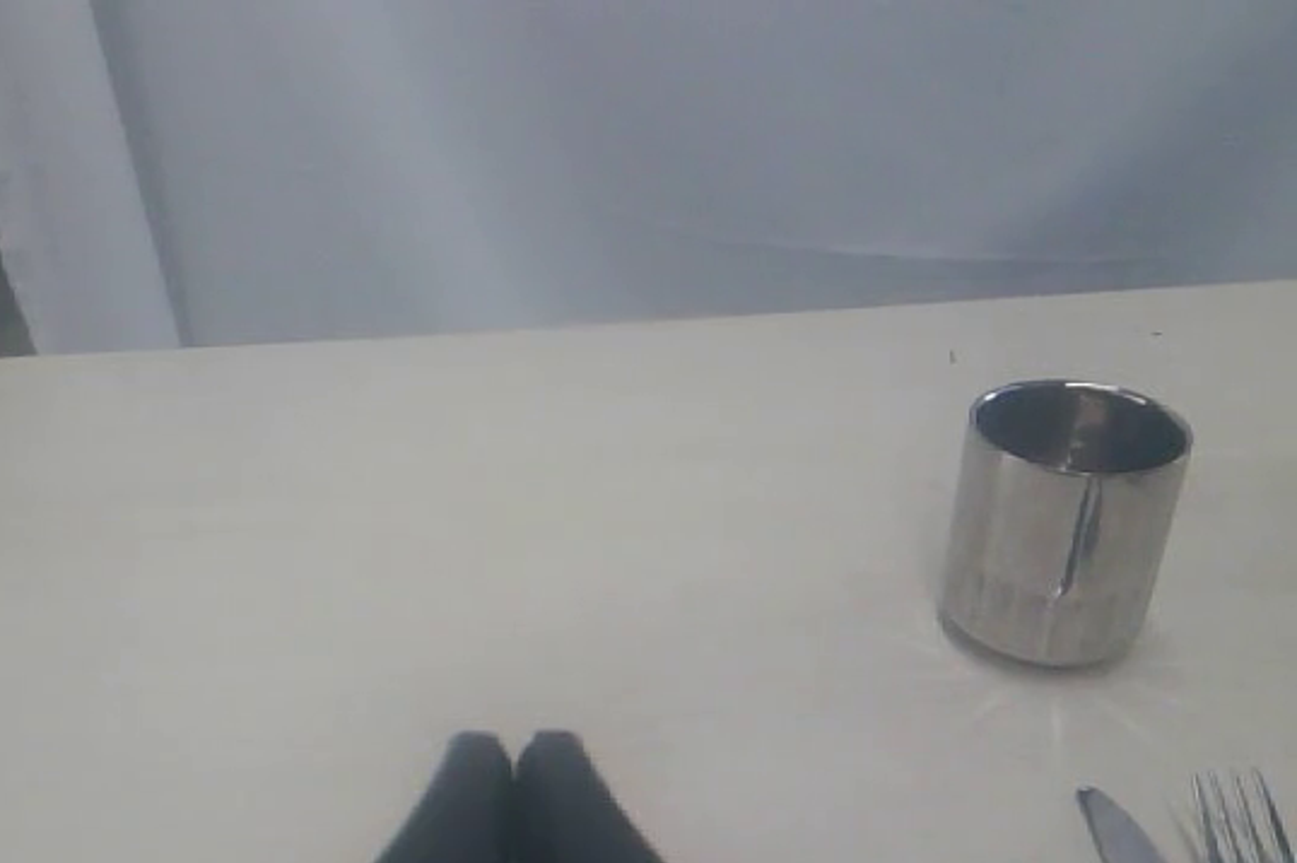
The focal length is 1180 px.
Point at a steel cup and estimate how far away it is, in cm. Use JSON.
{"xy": [1066, 517], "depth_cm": 37.6}
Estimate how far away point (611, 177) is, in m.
0.847
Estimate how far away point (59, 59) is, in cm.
76.1
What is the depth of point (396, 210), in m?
0.848
